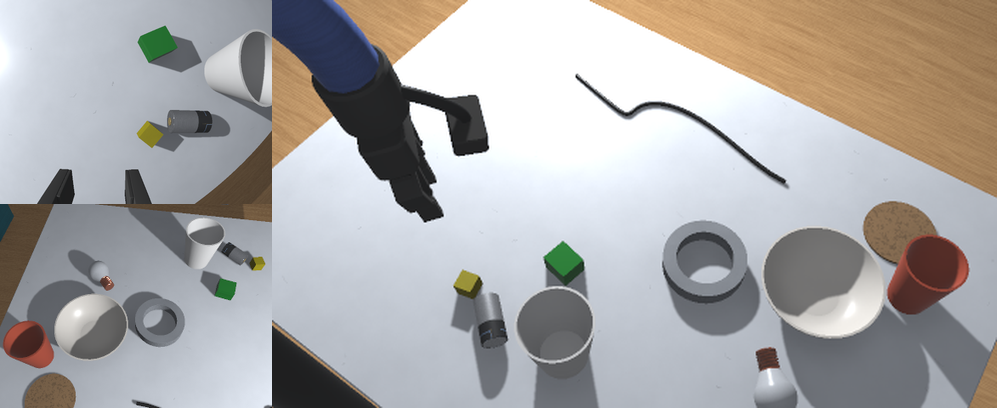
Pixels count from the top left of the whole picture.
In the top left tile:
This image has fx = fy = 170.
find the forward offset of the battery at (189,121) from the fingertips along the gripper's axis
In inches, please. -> 3.9 in more.
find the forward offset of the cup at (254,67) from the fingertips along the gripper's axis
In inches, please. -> 3.3 in more.
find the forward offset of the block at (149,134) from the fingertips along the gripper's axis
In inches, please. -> 4.3 in more.
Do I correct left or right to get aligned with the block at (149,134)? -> Right.
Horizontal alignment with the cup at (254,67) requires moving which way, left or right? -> Right!
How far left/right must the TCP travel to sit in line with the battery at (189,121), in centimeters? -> It comes to 11.5 cm right.
